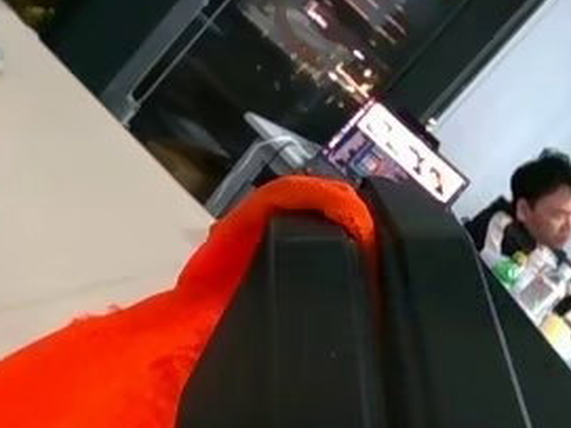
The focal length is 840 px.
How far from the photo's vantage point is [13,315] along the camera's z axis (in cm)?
44.3

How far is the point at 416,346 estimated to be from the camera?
0.067 m

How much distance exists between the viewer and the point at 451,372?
0.214ft

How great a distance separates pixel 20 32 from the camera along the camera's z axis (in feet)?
2.806

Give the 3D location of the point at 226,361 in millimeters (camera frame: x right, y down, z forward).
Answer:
(-5, 12, 67)

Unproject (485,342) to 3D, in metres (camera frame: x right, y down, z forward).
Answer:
(0.016, 0.010, 0.068)

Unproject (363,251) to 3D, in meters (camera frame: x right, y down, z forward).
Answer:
(0.007, 0.003, 0.081)

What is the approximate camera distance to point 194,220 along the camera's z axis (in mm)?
802

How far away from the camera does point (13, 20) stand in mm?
866

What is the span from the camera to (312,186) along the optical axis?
3.56 inches

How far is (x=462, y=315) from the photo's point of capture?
7.1cm

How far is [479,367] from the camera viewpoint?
6.6 centimetres
